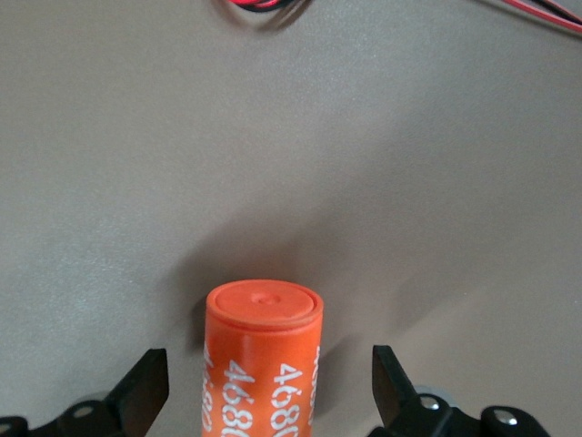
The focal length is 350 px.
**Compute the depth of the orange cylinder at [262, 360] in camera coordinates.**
4.9 inches, roughly.

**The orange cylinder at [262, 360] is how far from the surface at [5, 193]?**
The distance is about 5.0 inches.

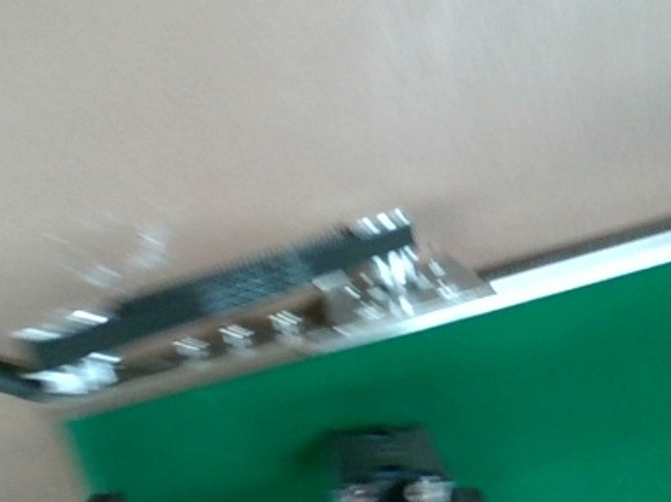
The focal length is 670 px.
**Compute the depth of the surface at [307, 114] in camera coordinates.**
9.8 inches, roughly.

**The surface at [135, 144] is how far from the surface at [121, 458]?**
The distance is about 4.4 inches.

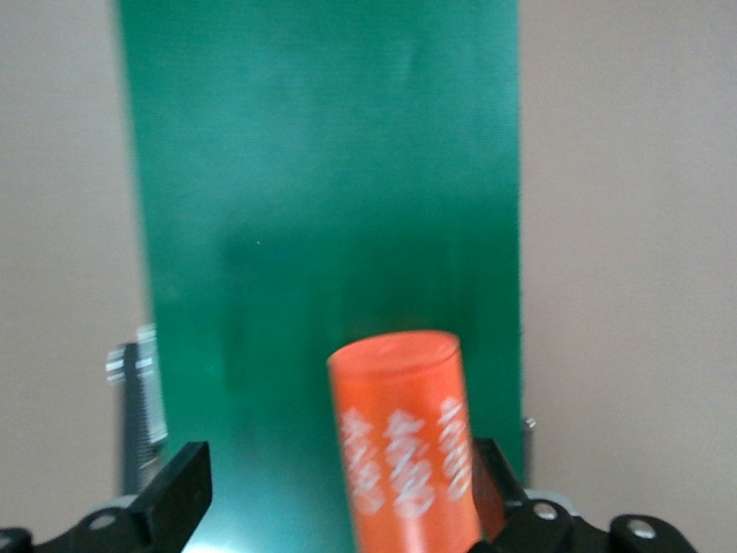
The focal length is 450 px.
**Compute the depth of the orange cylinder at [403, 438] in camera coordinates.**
5.8 inches, roughly.

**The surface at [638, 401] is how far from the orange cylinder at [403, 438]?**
The distance is about 8.0 inches.

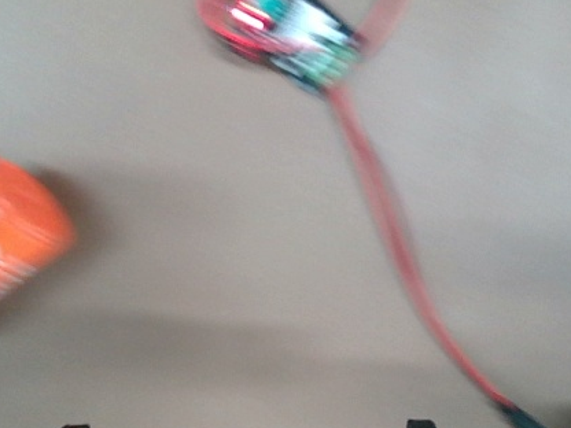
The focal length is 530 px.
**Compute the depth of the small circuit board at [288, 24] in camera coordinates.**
9.5 inches, roughly.

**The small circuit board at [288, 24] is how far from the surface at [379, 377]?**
The distance is about 7.1 inches.

